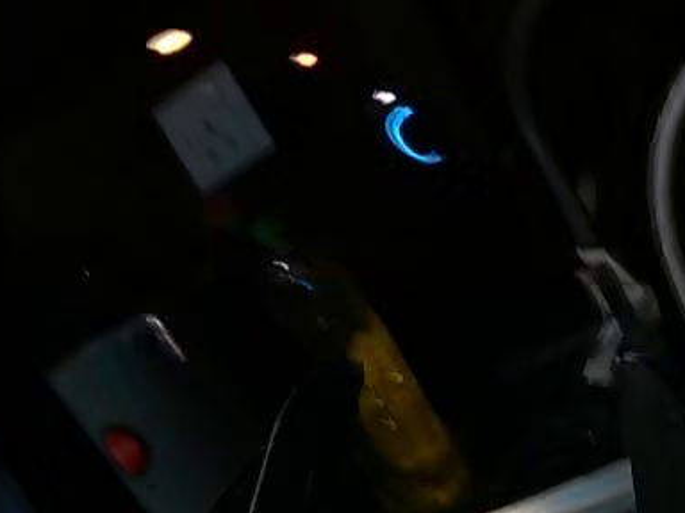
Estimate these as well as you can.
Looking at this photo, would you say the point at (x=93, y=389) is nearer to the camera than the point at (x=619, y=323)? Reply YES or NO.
NO
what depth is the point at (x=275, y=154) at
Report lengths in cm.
61.8 cm
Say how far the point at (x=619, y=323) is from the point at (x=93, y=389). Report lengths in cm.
38.6 cm
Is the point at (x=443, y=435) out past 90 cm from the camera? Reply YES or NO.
NO
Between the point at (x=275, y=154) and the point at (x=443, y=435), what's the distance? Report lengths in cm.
27.0 cm
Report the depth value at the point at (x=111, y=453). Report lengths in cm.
56.3 cm
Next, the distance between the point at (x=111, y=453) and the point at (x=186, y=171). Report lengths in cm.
24.0 cm
